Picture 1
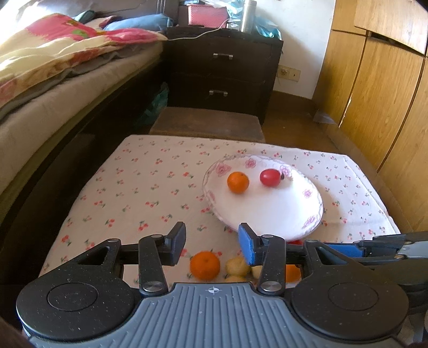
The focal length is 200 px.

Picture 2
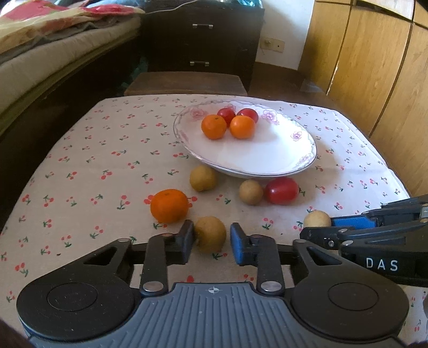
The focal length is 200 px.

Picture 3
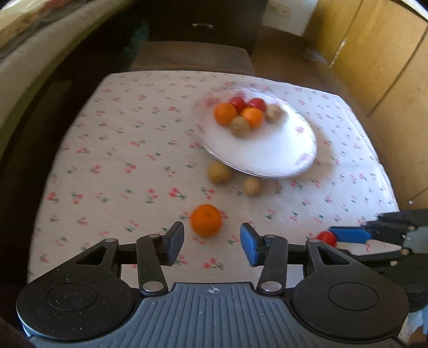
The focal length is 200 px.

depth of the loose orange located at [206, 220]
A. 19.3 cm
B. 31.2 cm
A.
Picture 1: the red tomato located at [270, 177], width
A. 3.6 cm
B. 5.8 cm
A.
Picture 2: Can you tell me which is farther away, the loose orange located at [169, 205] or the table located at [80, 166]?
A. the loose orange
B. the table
B.
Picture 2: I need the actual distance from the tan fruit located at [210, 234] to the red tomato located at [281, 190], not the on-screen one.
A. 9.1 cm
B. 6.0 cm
A.
